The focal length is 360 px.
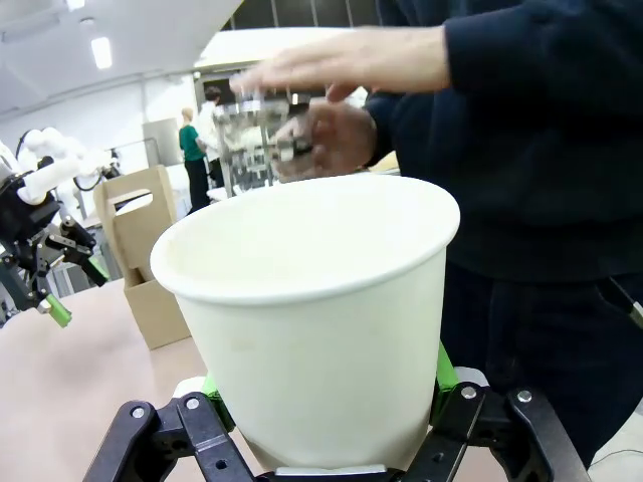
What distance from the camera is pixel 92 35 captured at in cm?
278.9

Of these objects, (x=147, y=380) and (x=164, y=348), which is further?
(x=164, y=348)

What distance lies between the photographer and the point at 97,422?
305 mm

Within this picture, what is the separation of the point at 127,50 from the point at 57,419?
4819mm

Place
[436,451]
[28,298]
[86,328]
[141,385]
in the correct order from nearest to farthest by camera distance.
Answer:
[436,451] → [28,298] → [141,385] → [86,328]

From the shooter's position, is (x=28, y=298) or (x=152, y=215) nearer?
(x=28, y=298)

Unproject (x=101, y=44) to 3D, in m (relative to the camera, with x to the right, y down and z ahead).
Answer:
(-2.478, -2.302, 3.132)

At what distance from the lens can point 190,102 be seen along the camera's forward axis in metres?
5.78

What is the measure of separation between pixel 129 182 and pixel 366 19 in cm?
780.7

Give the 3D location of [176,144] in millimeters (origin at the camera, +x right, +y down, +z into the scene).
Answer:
(-2498, -1799, 5781)

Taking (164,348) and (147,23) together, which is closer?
(164,348)

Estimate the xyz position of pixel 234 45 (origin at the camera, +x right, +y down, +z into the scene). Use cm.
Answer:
(-153.9, -358.3, 565.0)

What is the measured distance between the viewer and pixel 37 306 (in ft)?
1.03

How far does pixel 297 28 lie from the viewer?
605.6 centimetres

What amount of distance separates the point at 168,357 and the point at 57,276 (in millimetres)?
1847

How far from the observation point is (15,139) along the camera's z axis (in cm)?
436.8

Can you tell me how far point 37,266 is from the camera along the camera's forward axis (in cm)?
31.9

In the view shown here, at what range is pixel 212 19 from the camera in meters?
3.48

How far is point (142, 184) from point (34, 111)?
6.42 metres

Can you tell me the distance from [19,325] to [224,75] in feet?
20.93

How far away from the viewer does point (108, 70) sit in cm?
424.2

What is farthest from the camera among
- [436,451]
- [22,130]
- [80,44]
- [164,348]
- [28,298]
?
[22,130]

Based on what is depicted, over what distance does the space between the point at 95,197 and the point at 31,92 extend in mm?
5524
